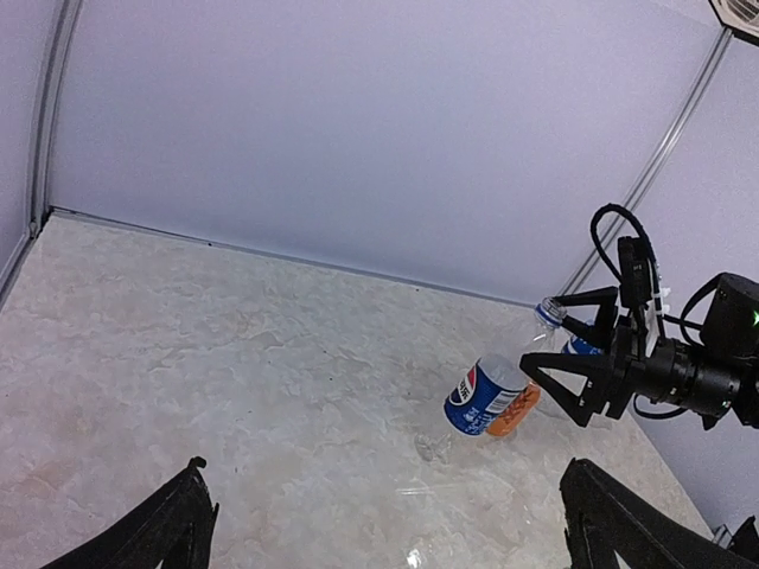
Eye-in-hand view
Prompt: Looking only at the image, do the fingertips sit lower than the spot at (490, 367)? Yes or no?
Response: Yes

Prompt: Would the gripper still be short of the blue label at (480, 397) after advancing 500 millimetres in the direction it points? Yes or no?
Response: No

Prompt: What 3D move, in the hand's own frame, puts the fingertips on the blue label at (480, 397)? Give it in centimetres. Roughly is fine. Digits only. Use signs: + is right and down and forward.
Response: [11, 20, 26]

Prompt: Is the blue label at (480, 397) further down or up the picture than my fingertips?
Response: Up

